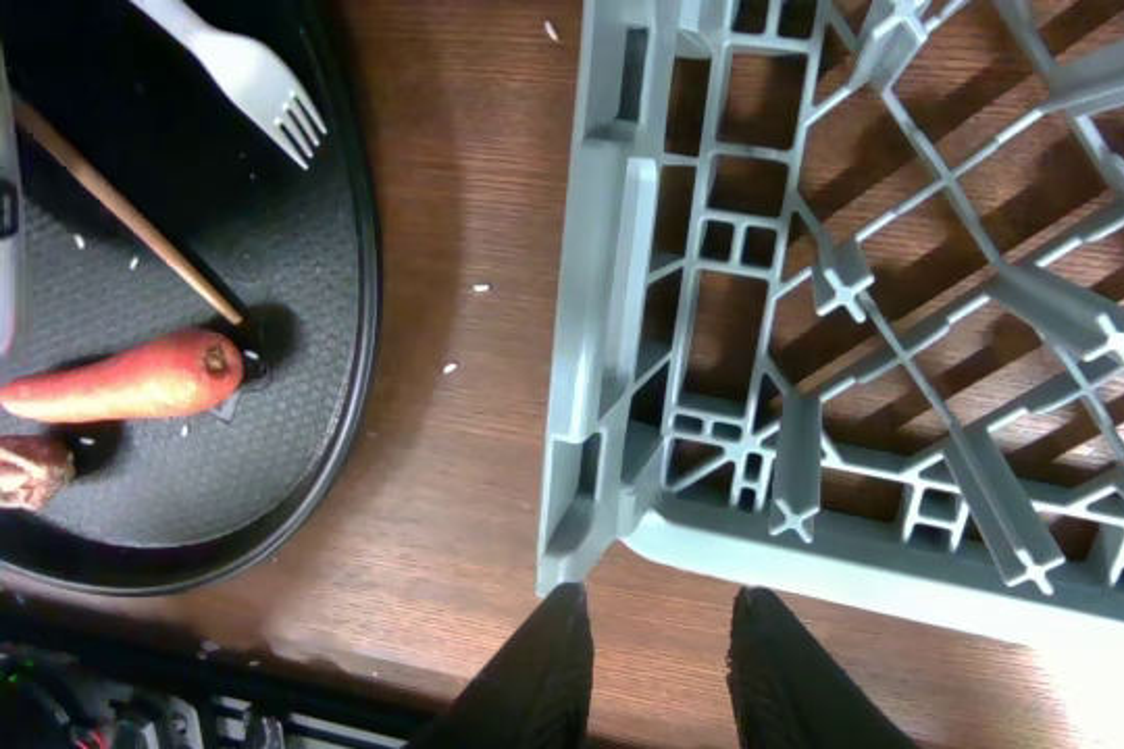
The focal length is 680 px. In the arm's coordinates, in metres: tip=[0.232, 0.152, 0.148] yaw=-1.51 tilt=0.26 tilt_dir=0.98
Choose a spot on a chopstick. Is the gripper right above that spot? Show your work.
Chopstick: at (125, 209)
Where the gripper would land: (750, 361)
Gap right in the picture ~ -0.259 m
Gap up in the picture ~ 0.050 m
Picture right, in the arm's axes = (cos(yaw), sin(yaw)) = (cos(-1.51), sin(-1.51)) = (0.061, -0.998)
Picture up, in the arm's axes = (-sin(yaw), cos(yaw)) = (0.998, 0.061)
Move = gap right * picture right + gap up * picture up = -0.259 * (0.061, -0.998) + 0.050 * (0.998, 0.061) = (0.034, 0.262) m
Target = tip + move = (0.232, 0.152) + (0.034, 0.262) = (0.266, 0.414) m
Distance to move = sqrt(0.034**2 + 0.262**2) = 0.264 m
Lined up (within 0.02 m)? 0.264 >= 0.02, so no
